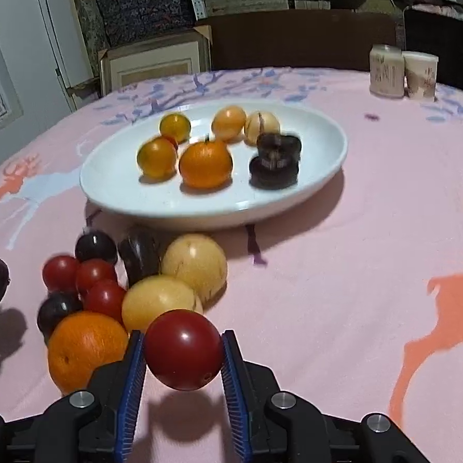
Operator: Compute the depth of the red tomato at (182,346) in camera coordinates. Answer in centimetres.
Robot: That's 10.6 cm.
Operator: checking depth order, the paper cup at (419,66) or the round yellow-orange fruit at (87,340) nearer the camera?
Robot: Going with the round yellow-orange fruit.
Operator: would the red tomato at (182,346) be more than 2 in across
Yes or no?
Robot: no
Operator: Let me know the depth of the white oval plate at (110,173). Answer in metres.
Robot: Around 0.319 m.
